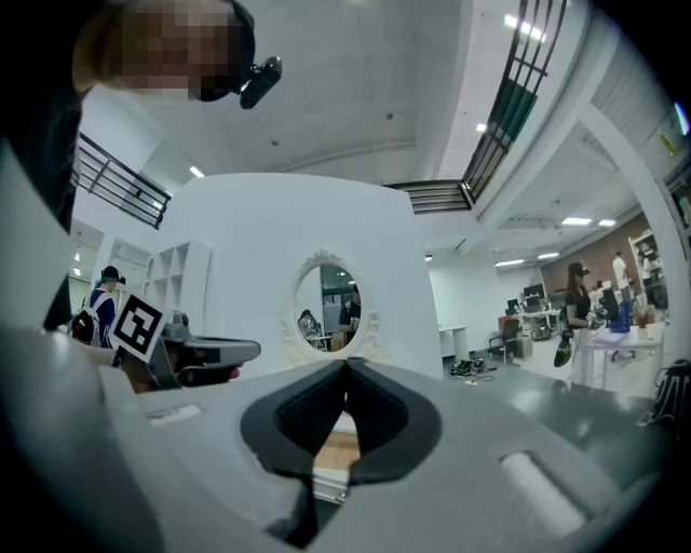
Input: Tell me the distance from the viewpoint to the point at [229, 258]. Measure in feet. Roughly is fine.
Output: 4 ft
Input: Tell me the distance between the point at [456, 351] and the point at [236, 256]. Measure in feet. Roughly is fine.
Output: 13 ft
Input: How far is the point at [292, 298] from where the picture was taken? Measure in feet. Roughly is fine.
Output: 3 ft
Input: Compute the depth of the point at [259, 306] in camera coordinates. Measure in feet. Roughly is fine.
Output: 4 ft
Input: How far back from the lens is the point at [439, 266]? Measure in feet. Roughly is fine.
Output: 12 ft
